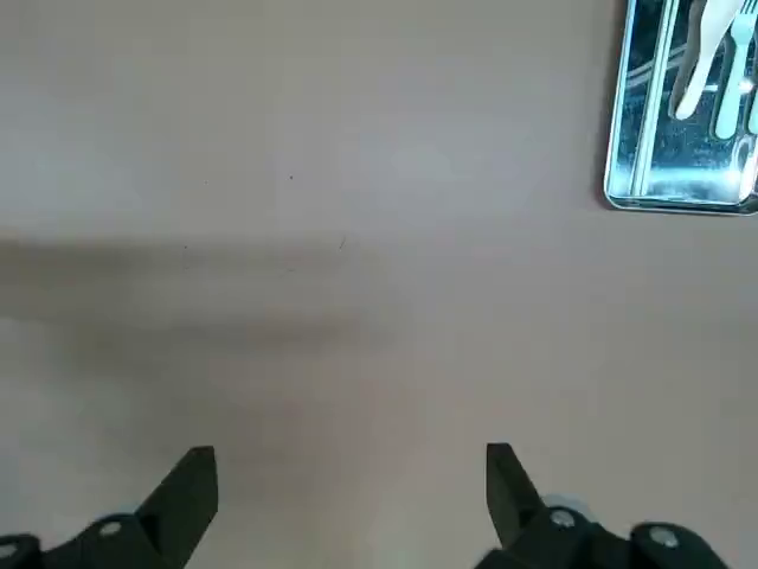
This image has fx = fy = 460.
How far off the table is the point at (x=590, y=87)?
Approximately 0.0cm
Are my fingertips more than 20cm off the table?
Yes
